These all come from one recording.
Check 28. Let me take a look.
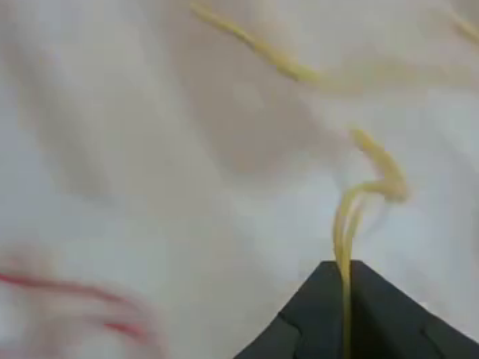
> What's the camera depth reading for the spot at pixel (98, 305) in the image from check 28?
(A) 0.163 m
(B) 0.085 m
A
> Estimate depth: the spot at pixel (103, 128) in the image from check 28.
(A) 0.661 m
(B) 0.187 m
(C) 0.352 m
B
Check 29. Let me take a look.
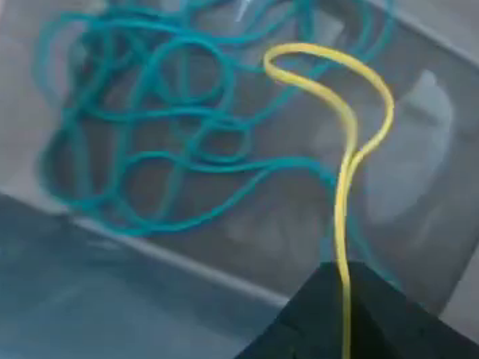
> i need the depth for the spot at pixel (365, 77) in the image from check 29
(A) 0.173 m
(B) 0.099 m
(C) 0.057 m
A
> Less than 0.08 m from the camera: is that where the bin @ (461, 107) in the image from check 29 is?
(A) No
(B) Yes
A
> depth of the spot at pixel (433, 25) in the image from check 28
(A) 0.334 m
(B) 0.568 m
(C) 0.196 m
C
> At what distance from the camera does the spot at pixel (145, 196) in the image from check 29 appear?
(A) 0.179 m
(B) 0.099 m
A
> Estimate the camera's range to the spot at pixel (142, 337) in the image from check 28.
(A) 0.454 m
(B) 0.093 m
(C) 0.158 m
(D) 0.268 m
C
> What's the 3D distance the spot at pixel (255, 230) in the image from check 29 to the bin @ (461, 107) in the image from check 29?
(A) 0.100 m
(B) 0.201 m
A
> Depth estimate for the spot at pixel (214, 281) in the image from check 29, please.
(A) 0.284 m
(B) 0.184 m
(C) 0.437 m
B
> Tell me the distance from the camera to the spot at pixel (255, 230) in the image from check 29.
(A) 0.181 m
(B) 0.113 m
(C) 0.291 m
A
